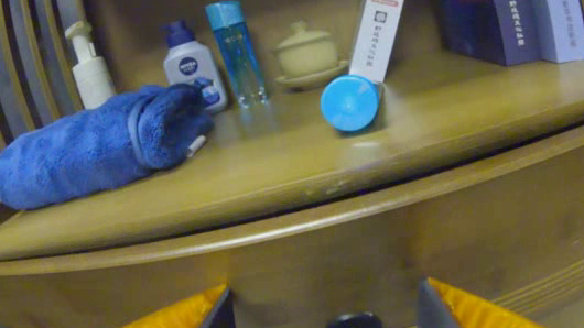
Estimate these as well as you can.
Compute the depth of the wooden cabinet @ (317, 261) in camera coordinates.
14 cm

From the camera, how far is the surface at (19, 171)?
22 cm

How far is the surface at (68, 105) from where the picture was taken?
37 cm

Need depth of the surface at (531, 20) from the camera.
23 cm

